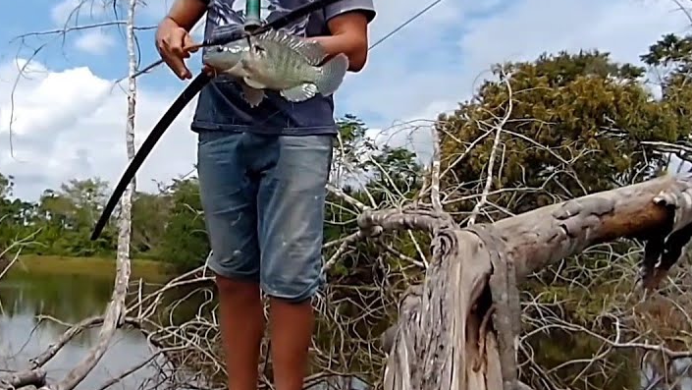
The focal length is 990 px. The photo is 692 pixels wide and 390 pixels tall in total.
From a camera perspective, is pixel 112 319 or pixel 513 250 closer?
pixel 513 250

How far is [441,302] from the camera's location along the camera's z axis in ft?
5.57

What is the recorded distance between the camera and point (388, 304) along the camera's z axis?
5.01 m

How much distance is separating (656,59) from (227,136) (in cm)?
549

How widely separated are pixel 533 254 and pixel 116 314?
2697 mm

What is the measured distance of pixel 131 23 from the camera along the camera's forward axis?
4022mm

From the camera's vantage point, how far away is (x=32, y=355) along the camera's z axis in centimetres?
663

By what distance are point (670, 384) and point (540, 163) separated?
456 centimetres

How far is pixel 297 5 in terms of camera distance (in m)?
2.03

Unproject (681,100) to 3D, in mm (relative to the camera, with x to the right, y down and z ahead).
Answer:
(1729, -495, 5332)

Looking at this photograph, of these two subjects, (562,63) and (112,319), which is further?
(562,63)

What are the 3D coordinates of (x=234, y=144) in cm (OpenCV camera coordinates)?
(-24, -11, 207)

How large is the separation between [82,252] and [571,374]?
3940 millimetres

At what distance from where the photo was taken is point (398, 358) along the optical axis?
5.62 ft

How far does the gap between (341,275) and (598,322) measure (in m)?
1.38

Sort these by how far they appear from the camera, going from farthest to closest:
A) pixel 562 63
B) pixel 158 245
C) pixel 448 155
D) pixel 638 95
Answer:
pixel 562 63, pixel 638 95, pixel 158 245, pixel 448 155

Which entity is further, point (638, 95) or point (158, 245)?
point (638, 95)

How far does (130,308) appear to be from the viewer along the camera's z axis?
4.53m

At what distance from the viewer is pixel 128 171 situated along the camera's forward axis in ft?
7.04

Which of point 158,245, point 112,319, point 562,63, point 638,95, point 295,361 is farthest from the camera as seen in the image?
point 562,63

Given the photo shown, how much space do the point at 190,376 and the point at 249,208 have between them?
365 cm

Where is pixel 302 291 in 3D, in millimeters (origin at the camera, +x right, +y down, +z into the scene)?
(-89, 195, 2030)

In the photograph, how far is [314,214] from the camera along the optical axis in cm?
202
